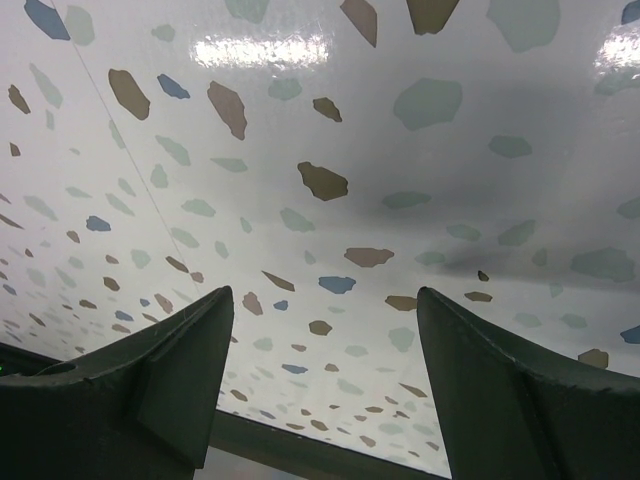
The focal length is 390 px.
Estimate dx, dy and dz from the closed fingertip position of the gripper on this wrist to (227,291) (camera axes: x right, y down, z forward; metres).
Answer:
(-0.035, -0.002, -0.009)

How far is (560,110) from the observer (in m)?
0.102

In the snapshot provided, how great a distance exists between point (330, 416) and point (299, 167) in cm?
22.2

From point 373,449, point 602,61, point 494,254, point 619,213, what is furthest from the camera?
point 373,449

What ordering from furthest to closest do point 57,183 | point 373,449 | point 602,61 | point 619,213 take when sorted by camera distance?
point 373,449
point 57,183
point 619,213
point 602,61

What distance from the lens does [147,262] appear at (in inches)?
8.75

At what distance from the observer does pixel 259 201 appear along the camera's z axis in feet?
0.525

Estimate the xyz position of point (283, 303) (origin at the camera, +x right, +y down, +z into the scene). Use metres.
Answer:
(-0.023, 0.030, 0.208)

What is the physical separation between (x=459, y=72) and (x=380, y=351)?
0.487 ft

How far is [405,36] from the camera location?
10.1 cm

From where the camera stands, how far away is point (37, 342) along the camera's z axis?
41.1 centimetres

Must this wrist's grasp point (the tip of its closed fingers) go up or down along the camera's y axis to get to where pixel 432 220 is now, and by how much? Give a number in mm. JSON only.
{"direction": "up", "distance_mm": 27}

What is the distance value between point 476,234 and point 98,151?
0.160 metres

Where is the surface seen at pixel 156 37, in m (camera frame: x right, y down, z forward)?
(-0.054, -0.066, 0.123)

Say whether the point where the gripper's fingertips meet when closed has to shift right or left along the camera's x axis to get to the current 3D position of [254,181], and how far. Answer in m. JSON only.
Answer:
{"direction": "left", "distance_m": 0.027}

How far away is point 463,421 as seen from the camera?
98 mm

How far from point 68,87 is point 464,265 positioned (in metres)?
0.166

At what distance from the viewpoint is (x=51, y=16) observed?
12.9 centimetres

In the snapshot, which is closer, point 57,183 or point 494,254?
point 494,254

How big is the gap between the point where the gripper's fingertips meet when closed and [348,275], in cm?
2.8

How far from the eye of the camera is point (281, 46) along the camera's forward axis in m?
0.113

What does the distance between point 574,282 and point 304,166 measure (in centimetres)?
10.5

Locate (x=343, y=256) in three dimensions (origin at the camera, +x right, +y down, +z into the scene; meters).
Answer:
(0.007, 0.004, 0.168)

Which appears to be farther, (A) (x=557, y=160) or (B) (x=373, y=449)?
(B) (x=373, y=449)

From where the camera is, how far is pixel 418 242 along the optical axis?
149 mm

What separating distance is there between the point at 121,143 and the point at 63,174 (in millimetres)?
51

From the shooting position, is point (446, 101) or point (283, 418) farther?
point (283, 418)
